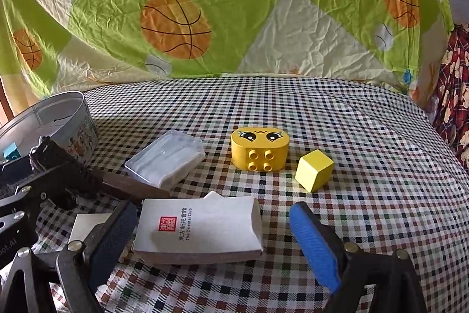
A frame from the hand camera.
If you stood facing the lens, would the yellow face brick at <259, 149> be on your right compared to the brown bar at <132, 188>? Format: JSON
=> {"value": "no"}
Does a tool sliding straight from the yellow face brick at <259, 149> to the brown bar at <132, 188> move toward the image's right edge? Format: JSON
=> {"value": "no"}
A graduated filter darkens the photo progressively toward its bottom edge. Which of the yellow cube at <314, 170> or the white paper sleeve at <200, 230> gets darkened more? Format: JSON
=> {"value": "the white paper sleeve"}
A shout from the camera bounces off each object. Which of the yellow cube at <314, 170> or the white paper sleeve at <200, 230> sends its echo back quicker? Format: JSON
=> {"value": "the white paper sleeve"}
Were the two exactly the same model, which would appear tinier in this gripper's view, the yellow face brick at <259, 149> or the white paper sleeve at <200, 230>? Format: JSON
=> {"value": "the yellow face brick"}
